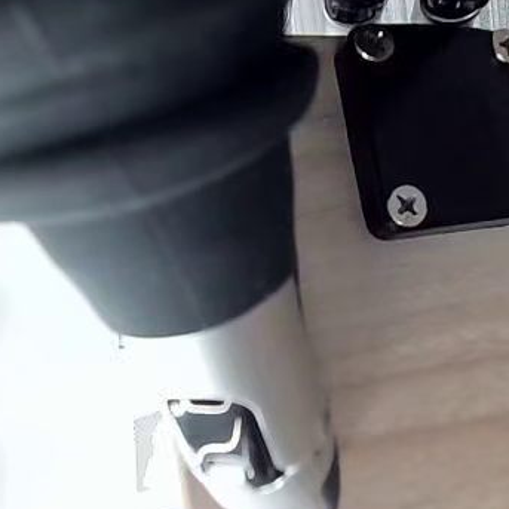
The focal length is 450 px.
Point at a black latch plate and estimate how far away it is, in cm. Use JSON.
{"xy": [448, 128], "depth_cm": 10.2}
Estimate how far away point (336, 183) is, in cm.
10.3
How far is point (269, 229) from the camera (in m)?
0.07
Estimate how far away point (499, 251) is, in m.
0.11
